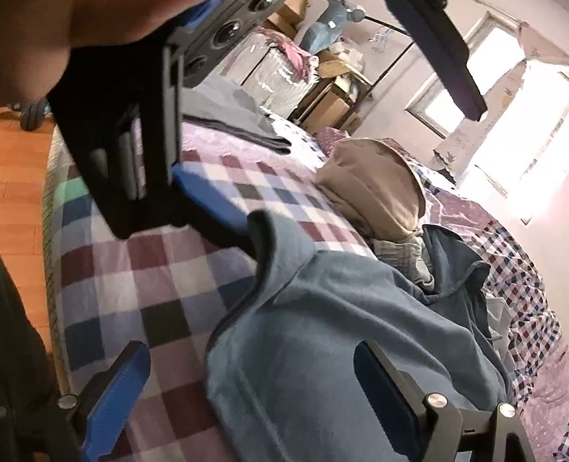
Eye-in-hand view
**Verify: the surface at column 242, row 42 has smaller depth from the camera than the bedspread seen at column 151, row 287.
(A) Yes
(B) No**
B

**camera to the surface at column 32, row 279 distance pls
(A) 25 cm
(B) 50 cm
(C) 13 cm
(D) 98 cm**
B

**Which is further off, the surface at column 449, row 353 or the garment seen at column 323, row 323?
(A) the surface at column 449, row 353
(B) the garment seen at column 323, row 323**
A

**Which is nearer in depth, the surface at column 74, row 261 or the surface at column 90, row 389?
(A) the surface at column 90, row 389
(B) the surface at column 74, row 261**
A

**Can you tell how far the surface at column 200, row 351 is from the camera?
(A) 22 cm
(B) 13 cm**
B

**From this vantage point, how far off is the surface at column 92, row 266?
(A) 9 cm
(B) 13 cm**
B

